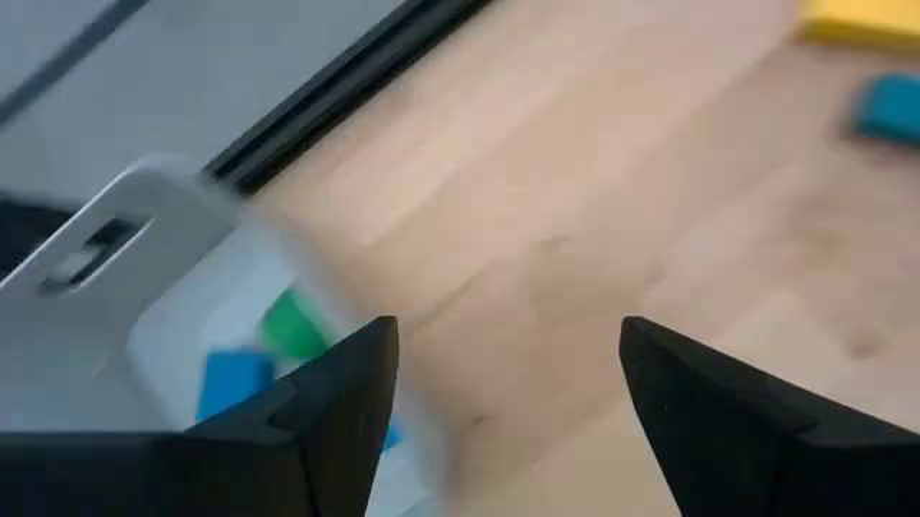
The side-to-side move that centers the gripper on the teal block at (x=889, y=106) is 18 cm to the right.
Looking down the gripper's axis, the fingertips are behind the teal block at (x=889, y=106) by 12 cm.
